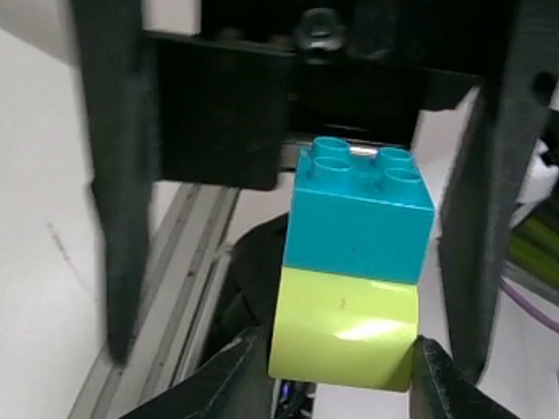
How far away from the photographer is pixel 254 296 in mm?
494

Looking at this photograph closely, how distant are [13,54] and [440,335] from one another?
546mm

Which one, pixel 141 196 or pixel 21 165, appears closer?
pixel 141 196

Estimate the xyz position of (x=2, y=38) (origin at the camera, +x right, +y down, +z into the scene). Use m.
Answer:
(-0.279, -0.172, 0.708)

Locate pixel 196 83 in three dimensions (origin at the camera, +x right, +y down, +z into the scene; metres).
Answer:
(-0.024, -0.036, 0.196)

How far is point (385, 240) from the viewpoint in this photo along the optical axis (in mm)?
141

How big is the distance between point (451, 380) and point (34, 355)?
44.4 centimetres

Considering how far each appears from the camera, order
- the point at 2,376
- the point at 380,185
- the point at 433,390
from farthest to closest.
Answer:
the point at 2,376 → the point at 380,185 → the point at 433,390

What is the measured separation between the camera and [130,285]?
0.530 feet

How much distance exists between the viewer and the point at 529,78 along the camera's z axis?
165mm

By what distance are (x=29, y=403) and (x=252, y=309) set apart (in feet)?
0.568

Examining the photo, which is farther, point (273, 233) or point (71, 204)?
point (71, 204)

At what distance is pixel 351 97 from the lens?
0.697 ft

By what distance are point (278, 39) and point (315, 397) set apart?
128 mm

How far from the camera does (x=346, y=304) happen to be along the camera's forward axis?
5.50 inches

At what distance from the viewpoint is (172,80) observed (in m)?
0.195

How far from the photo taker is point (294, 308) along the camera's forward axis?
5.45 inches

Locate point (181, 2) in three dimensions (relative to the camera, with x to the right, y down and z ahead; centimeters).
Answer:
(-9.9, -21.3, 70.5)

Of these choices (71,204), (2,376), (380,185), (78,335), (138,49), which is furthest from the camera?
(71,204)

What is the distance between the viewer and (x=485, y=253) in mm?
161

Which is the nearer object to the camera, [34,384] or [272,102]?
[272,102]

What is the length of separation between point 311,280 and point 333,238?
0.011m

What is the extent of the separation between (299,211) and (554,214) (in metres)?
3.290
